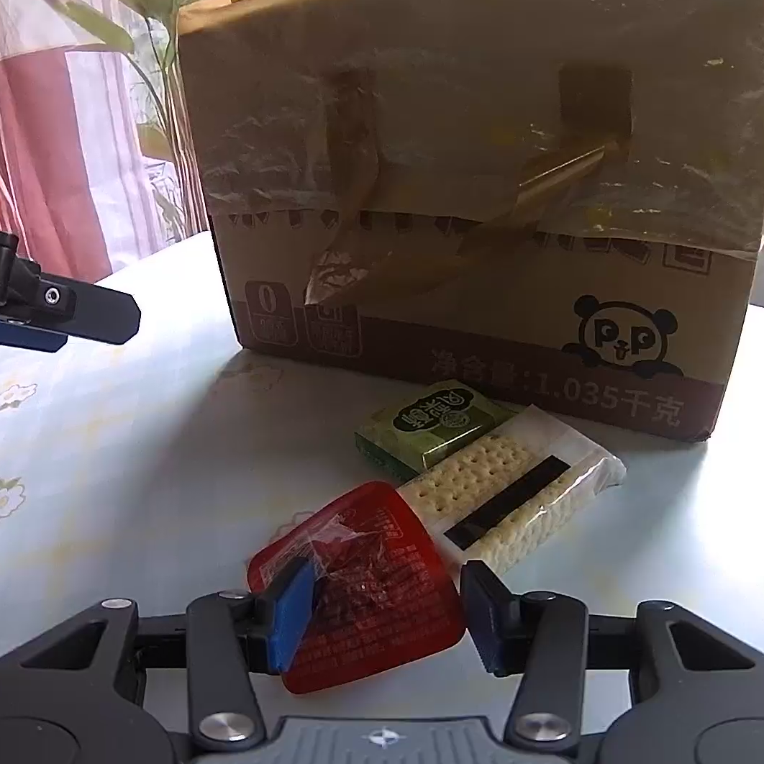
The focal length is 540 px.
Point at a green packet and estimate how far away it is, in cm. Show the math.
Pixel: (431, 427)
Edges: (371, 461), (479, 393)
Apparent size = √((479 − 371)² + (461 − 393)²) = 128 px
True size ≈ 6.1 cm
Depth = focal length × true size ÷ apparent size = 540 × 6.1 ÷ 128 = 25.7 cm
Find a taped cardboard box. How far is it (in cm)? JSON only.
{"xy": [482, 183], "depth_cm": 20.3}
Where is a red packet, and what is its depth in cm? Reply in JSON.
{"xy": [381, 593], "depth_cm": 13.2}
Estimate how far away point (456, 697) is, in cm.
15.1
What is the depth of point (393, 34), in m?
0.178
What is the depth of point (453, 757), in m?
0.052
